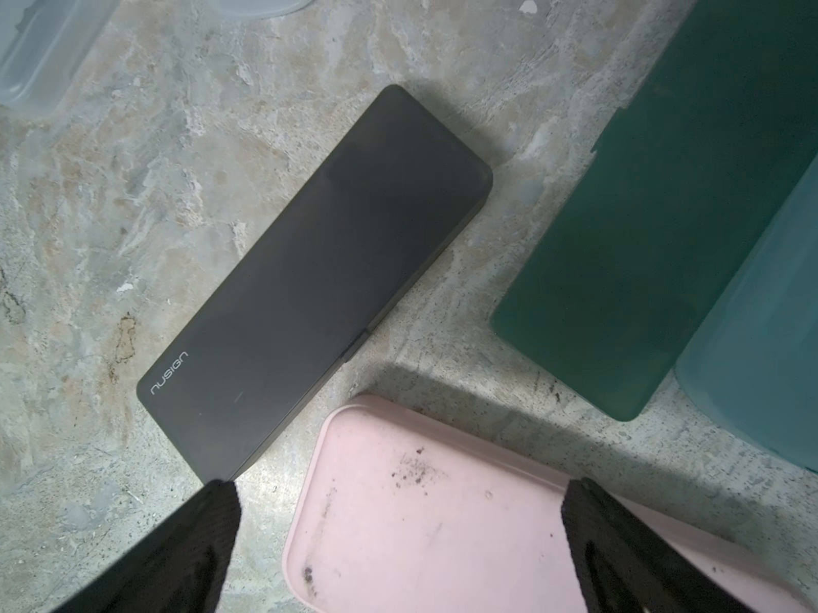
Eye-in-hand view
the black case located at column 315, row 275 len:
19.5 cm
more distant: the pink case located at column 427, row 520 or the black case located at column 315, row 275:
the black case
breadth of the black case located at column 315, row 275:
7.1 cm
